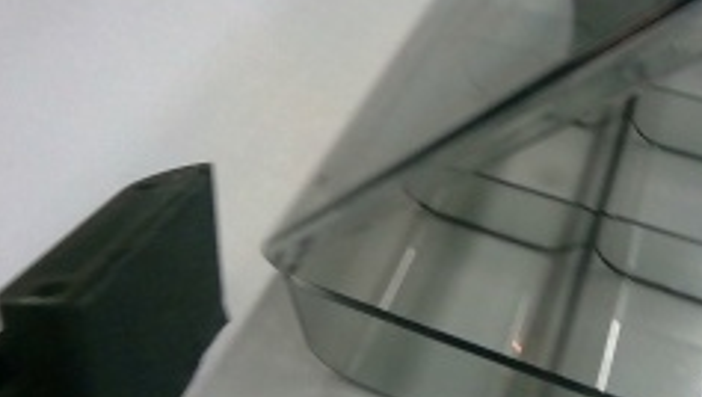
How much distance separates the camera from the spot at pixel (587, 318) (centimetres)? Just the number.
17.9
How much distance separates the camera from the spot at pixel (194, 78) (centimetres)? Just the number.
25.9
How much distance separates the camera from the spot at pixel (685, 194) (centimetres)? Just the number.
20.3
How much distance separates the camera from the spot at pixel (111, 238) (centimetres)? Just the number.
7.7
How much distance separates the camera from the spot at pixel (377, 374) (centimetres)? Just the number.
17.4
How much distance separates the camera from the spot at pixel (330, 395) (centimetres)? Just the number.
17.3
